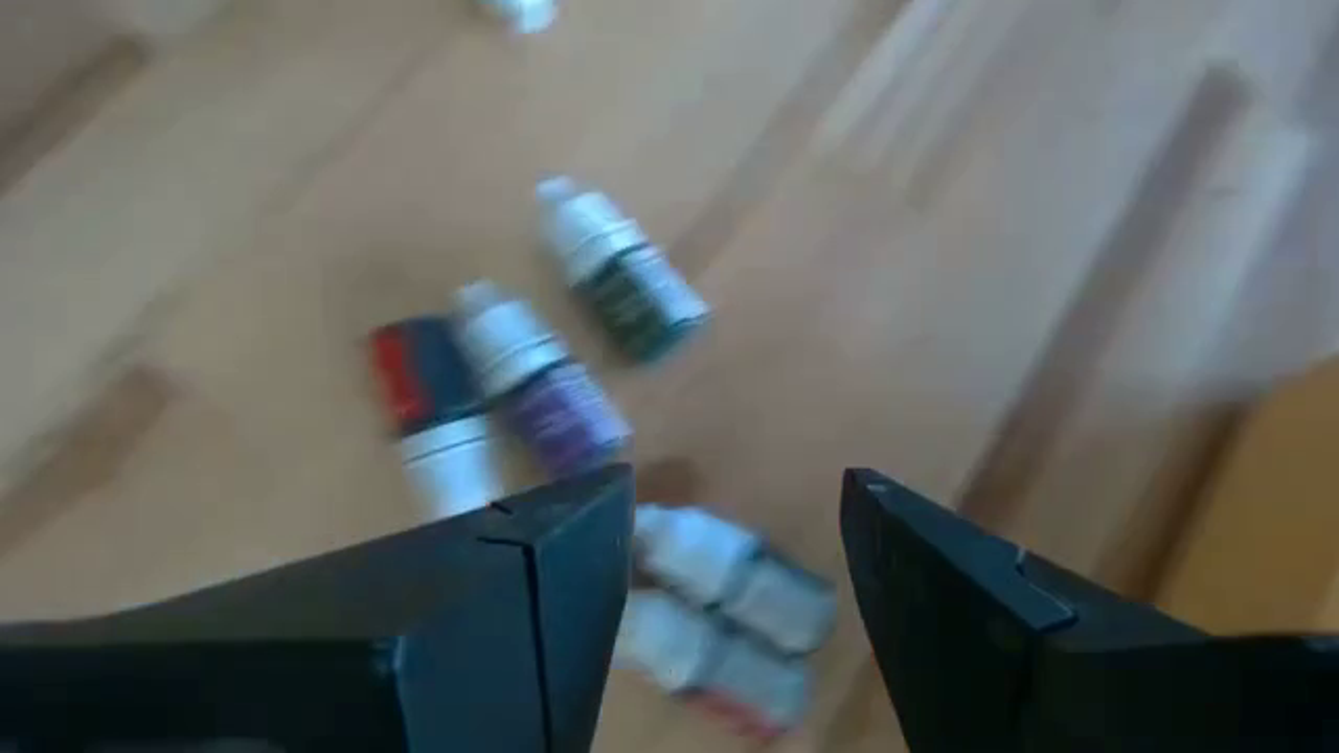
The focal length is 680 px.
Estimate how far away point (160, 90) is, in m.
0.156
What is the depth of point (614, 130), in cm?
17.5
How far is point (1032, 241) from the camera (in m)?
0.193
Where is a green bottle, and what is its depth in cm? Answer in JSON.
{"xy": [649, 310], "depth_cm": 15.3}
